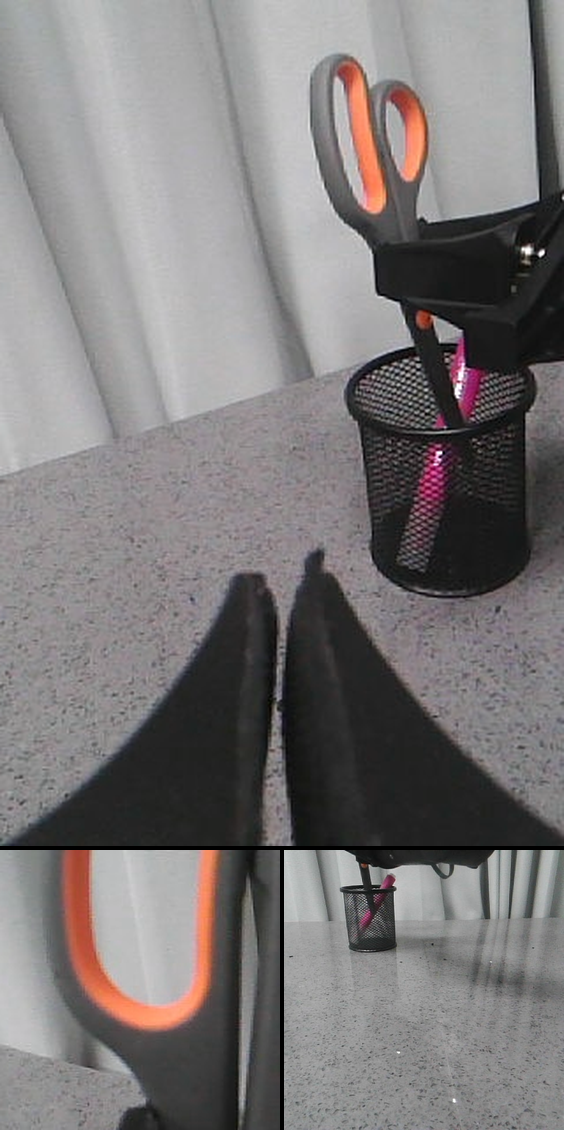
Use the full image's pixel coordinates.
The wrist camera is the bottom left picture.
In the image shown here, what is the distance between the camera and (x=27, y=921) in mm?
479

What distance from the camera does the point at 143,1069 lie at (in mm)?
109

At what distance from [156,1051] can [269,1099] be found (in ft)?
0.064

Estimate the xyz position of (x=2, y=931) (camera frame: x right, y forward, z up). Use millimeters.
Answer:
(-92, 487, 40)

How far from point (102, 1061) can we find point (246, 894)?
1.290 feet

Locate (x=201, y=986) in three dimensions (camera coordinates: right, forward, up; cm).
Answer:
(1.0, 10.8, 0.1)

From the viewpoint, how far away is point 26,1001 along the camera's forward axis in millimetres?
503

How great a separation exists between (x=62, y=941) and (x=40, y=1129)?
32.1cm

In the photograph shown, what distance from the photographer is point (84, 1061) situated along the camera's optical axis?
0.509 metres

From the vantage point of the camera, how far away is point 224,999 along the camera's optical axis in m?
0.107

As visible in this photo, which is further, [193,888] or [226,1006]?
[193,888]

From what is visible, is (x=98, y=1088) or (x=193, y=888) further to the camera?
(x=98, y=1088)

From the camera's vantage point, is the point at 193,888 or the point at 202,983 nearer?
the point at 202,983

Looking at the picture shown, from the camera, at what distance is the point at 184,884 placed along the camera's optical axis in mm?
366

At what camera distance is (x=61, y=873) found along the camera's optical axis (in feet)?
0.384

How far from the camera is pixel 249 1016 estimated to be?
0.160 metres

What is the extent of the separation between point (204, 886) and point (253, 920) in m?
0.010

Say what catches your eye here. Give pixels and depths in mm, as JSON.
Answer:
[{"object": "scissors", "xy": [249, 929], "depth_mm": 120}]
